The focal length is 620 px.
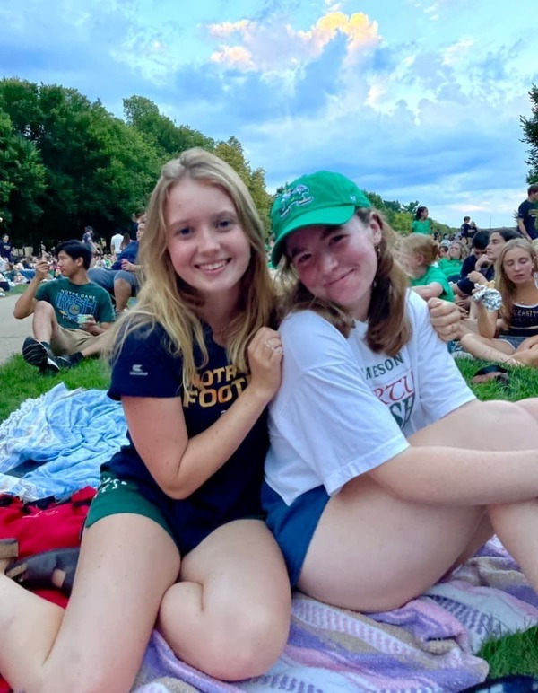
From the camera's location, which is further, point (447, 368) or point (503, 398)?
point (503, 398)

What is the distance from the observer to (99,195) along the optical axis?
41.4m

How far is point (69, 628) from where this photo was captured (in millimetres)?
1728

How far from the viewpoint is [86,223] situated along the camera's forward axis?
4291 cm

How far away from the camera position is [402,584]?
1.87 m

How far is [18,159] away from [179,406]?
37.9m

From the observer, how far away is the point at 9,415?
179 inches

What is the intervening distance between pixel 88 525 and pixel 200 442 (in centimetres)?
47

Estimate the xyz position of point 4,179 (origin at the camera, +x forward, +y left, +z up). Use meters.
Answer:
(34.62, 14.79, 9.34)

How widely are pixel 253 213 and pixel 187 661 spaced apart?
4.77 feet

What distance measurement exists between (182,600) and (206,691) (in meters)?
0.25

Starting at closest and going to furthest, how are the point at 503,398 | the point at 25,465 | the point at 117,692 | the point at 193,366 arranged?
the point at 117,692, the point at 193,366, the point at 25,465, the point at 503,398

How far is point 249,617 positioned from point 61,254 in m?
5.42

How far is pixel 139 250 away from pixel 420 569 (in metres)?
1.45

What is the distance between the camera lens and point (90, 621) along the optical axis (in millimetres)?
1717

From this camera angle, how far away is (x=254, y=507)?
221 cm

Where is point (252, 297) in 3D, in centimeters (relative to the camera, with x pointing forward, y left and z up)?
(224, 6, 18)

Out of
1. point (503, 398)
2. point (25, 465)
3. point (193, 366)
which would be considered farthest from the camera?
point (503, 398)

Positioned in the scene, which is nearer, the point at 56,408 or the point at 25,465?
the point at 25,465

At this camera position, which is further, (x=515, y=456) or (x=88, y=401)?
(x=88, y=401)

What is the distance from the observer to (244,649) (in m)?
1.69

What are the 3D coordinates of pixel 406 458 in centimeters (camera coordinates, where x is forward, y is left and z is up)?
(172, -38, -31)

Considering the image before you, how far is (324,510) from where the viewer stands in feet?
6.18
